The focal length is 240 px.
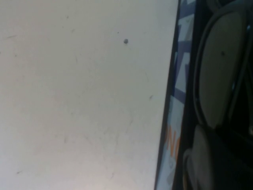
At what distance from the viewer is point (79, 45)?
177 mm

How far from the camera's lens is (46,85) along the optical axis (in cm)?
18.0

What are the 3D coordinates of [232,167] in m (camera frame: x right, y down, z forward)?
(0.031, 0.020, 0.071)

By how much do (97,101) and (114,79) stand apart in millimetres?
21

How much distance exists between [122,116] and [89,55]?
0.172 ft

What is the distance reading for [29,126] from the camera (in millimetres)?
185

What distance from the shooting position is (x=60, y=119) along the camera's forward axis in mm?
185

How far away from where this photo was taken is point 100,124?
18.6 centimetres

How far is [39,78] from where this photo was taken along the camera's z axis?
0.179 meters

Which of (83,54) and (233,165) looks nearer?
(233,165)

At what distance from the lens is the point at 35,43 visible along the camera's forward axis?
17.6 centimetres

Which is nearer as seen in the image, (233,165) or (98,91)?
(233,165)

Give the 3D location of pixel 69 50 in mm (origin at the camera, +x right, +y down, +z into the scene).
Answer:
(-41, -36, 177)

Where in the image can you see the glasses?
(221, 63)

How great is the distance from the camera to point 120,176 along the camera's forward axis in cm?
19.4

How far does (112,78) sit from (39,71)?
2.13 inches

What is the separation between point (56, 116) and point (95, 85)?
0.125 feet
